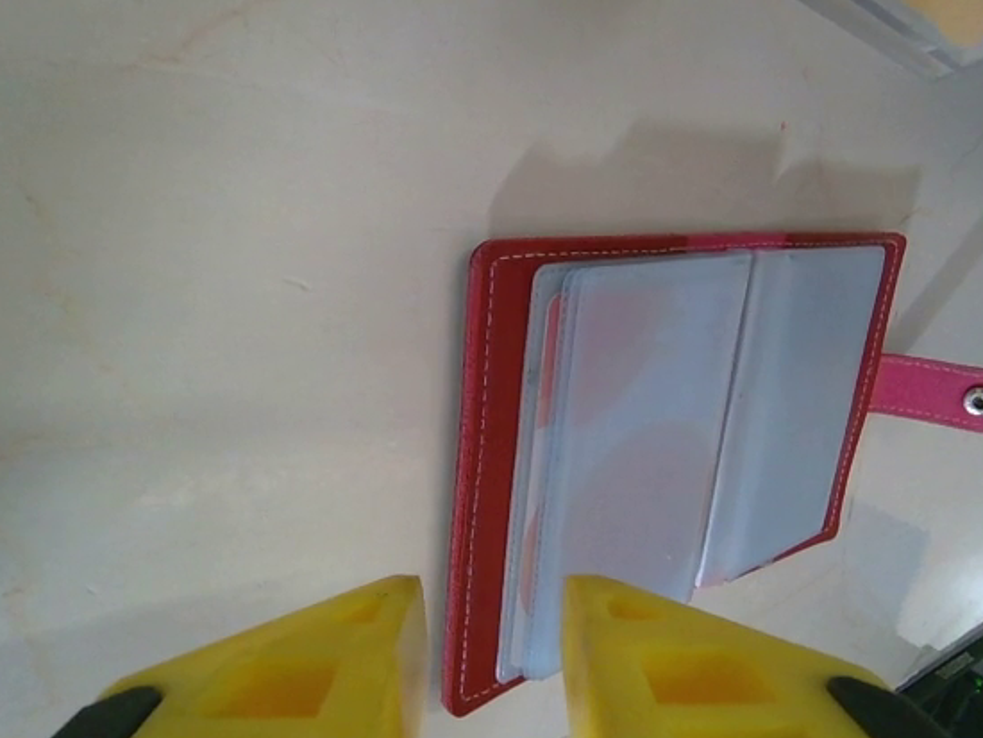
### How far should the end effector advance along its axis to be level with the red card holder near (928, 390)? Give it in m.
0.133

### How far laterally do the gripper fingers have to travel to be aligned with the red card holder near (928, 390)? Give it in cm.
right by 14.5

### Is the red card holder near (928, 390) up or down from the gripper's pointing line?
down

